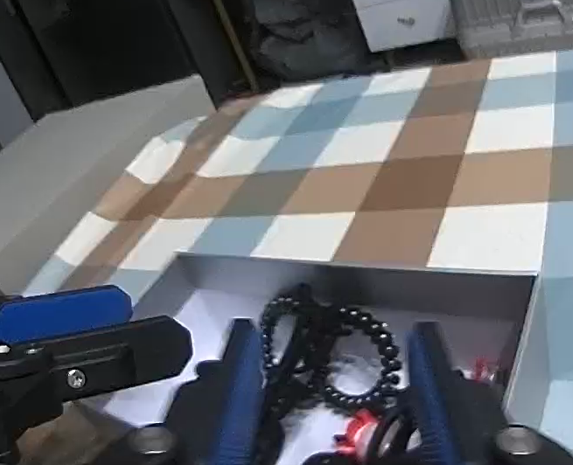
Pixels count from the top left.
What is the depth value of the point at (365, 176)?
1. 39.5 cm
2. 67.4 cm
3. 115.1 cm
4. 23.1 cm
1
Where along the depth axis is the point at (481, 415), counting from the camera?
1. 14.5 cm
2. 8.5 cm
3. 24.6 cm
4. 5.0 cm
2
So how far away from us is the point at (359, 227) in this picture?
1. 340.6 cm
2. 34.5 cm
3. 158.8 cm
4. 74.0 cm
2
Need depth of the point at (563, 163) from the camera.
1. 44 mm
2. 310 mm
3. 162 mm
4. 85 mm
2
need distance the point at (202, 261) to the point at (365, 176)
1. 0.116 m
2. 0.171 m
2
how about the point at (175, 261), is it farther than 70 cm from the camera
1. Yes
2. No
2
